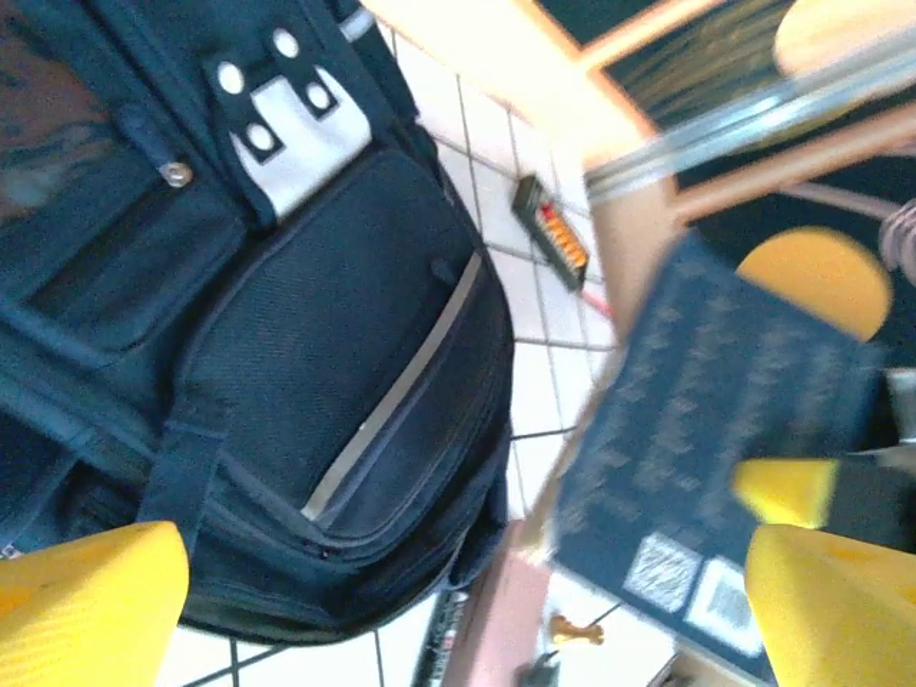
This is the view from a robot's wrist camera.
<question>Suppose the backpack located at [255, 328] gets flicked horizontally so it crosses the whole picture before leaving. Does it go left or right? Format: JSON</question>
<answer>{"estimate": "right"}</answer>
<question>Would cropping away the right half of this picture keep the padded strap located at [182, 473] in view? Format: JSON</question>
<answer>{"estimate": "yes"}</answer>
